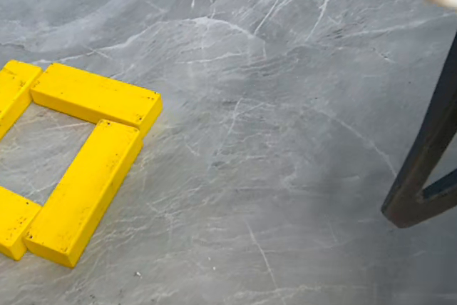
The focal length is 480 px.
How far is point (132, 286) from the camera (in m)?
0.257
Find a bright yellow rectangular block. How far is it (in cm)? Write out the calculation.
Pixel: (64, 224)
Edge pixels: (46, 258), (121, 124)
Span in the image = sqrt((121 - 46)^2 + (258 - 124)^2) = 154 px
Real span: about 9.2 cm
Distance from the camera = focal length * real span / span in the image = 480 * 9.2 / 154 = 28.7 cm
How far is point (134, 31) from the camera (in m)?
0.390
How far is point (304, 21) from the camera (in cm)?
37.6
